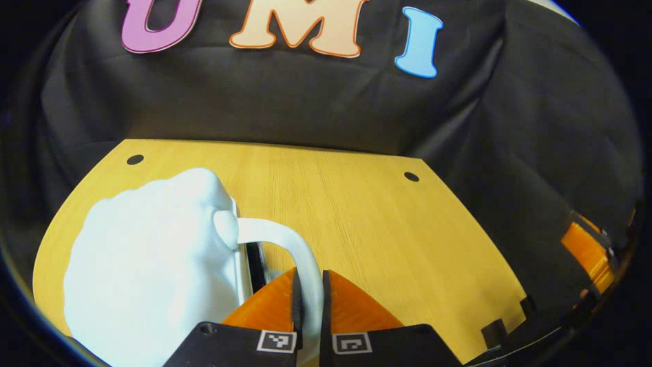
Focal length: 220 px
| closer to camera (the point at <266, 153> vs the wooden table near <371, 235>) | The wooden table near <371, 235>. |
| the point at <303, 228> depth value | 40.7 cm. |
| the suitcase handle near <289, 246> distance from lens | 13.7 cm. |
